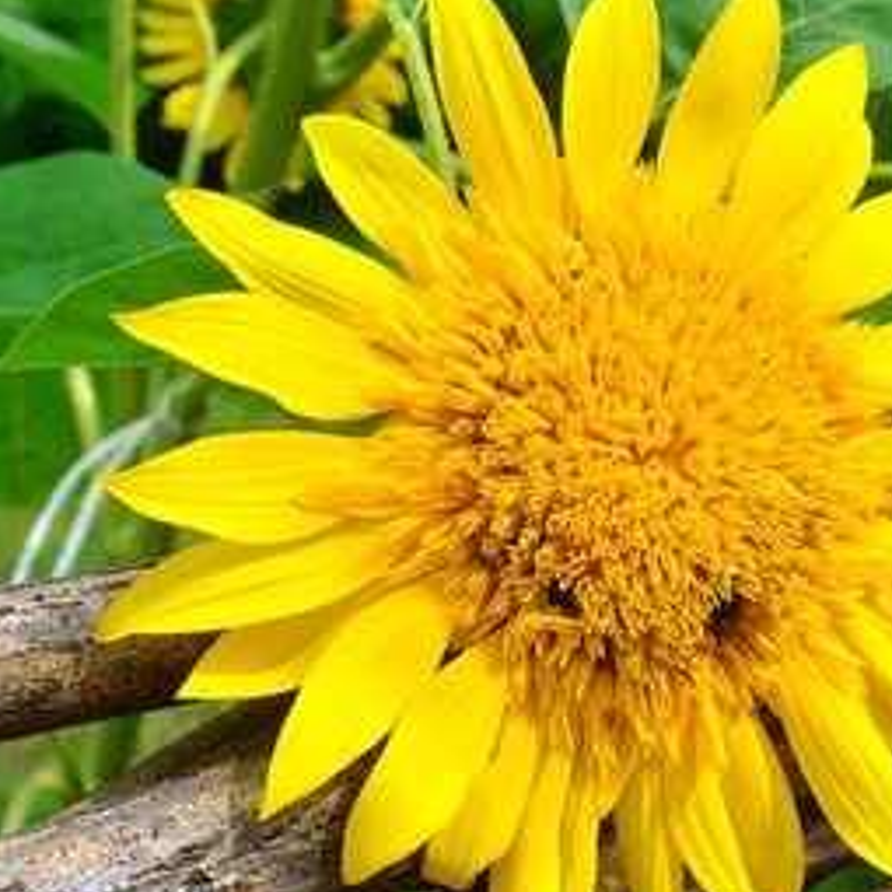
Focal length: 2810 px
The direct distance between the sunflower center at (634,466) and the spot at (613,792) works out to 54 mm.
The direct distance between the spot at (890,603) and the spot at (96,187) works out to 202 mm.
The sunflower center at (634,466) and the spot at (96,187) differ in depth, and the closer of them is the sunflower center at (634,466).
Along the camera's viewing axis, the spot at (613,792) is 461 mm out.
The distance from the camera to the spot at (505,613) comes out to 454 mm.
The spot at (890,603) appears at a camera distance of 480 mm.
